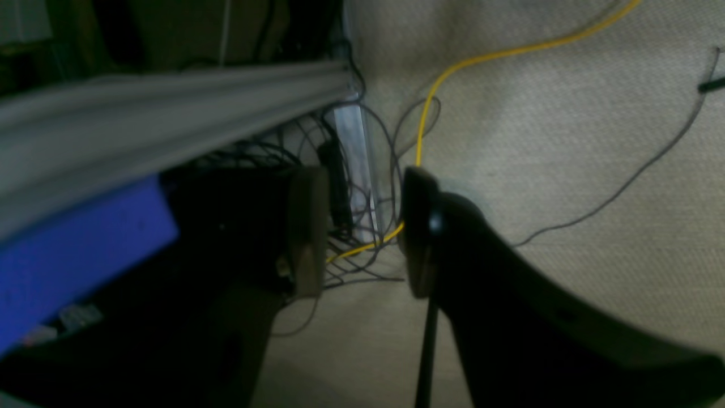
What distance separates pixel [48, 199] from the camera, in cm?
About 15.4 centimetres from the camera.
